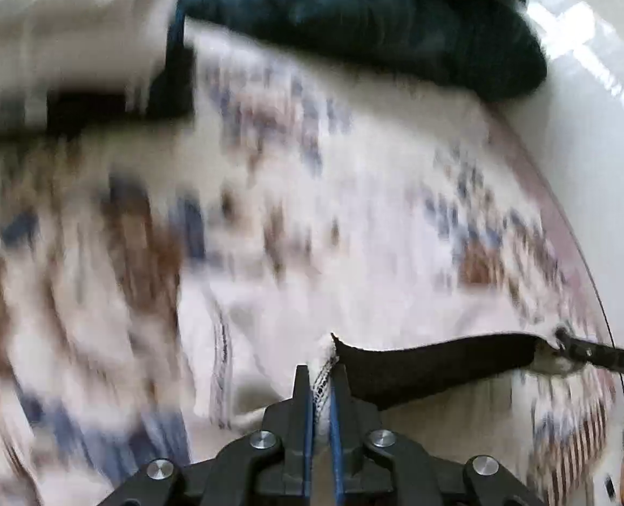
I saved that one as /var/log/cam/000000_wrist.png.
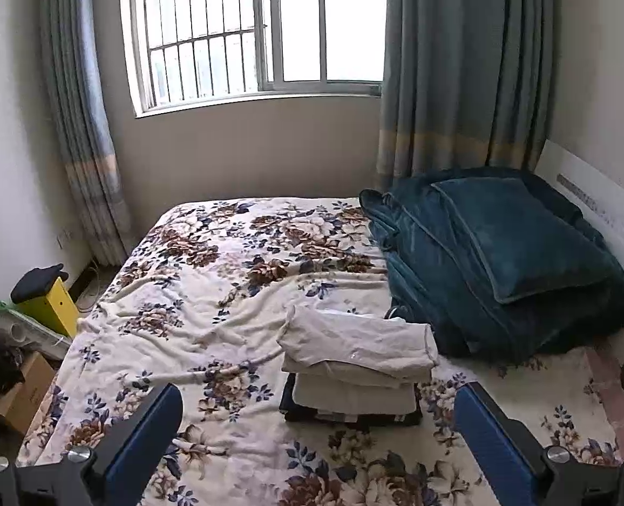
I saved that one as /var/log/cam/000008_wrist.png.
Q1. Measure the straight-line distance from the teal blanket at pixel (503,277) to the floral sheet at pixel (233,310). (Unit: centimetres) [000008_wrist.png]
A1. about 83.9 cm

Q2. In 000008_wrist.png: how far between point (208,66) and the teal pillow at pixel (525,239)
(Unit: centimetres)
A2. about 194.5 cm

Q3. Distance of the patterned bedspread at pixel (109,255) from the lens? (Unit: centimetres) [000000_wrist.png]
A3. about 22.7 cm

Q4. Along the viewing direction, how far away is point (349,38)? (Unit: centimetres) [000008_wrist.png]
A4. about 158.7 cm

